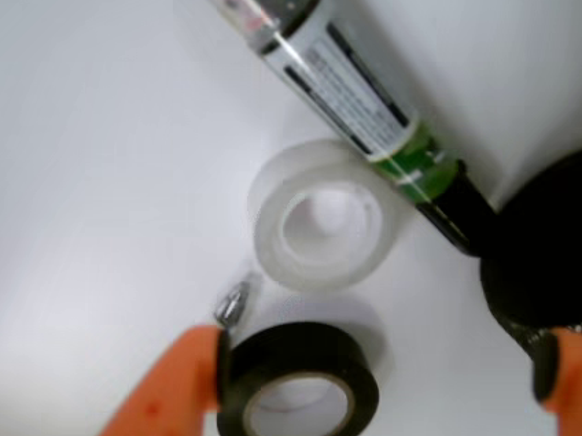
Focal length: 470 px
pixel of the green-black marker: column 349, row 106
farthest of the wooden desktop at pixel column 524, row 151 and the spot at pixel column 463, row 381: No wooden desktop visible
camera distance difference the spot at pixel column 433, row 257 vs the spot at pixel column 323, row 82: 5.7cm
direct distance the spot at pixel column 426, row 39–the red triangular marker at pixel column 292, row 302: Red triangular marker not found
